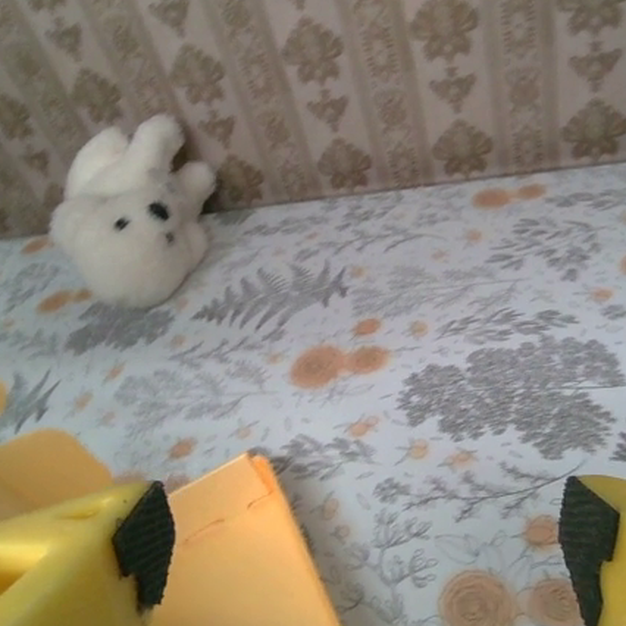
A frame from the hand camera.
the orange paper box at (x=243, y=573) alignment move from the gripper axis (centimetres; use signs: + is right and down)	[-6.9, 22.7]
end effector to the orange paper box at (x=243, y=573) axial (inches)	6.5
